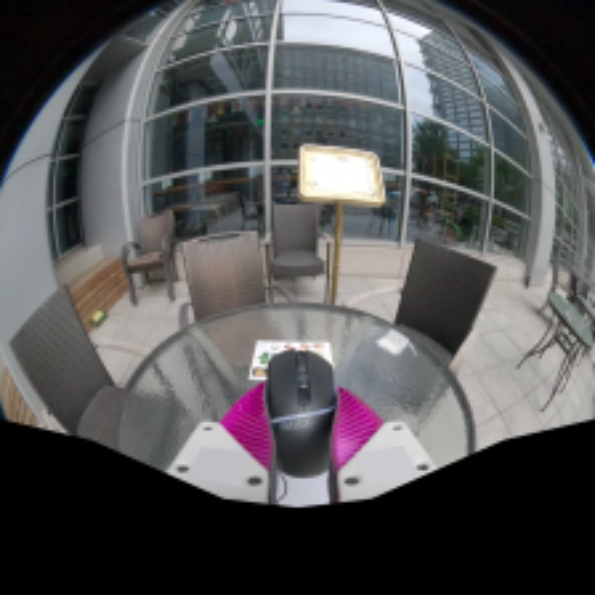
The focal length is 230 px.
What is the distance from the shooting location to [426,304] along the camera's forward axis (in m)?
1.139

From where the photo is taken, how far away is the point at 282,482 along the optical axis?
31.1 centimetres

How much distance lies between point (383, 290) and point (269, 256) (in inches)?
54.50

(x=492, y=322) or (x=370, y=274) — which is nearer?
(x=492, y=322)

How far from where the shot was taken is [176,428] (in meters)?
0.392

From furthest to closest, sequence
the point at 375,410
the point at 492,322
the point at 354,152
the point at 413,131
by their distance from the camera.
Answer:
the point at 413,131
the point at 492,322
the point at 354,152
the point at 375,410

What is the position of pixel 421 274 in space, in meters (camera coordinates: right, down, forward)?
(0.688, -0.122, 1.169)

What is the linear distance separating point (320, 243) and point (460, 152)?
261.7cm

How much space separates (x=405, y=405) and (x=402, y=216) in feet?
9.305

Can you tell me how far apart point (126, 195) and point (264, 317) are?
292.2 cm

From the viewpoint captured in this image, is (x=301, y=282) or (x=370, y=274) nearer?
(x=301, y=282)

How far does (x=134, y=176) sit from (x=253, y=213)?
1860mm

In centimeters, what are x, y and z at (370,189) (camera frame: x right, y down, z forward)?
(35.2, -51.8, 100.6)

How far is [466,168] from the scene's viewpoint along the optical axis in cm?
231.5

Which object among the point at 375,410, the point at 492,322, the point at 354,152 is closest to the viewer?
the point at 375,410

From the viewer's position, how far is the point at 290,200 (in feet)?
8.809

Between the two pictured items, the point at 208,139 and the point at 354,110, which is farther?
the point at 208,139

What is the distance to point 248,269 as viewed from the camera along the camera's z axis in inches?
57.14

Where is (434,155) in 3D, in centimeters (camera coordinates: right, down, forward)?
(185.6, -192.4, 229.4)

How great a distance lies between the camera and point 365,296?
109.5cm

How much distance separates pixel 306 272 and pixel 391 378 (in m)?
1.716

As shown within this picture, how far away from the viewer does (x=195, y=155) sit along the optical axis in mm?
2373

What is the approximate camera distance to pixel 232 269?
4.609 ft
